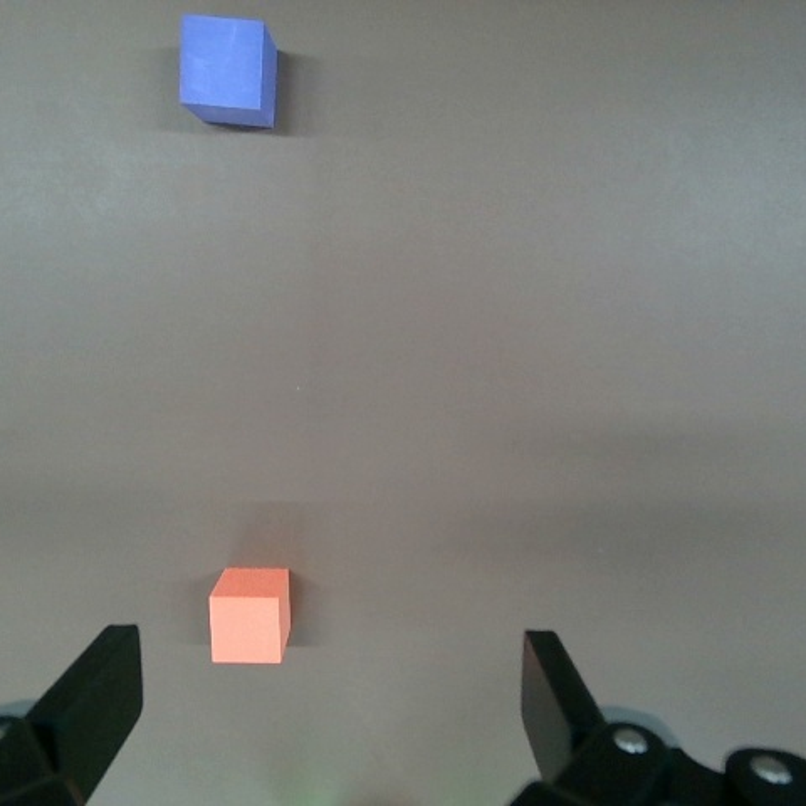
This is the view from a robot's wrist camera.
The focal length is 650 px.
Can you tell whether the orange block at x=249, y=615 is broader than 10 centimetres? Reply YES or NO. NO
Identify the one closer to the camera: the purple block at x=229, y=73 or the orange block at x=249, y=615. purple block
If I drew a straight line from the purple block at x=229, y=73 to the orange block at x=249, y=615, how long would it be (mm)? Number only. 430
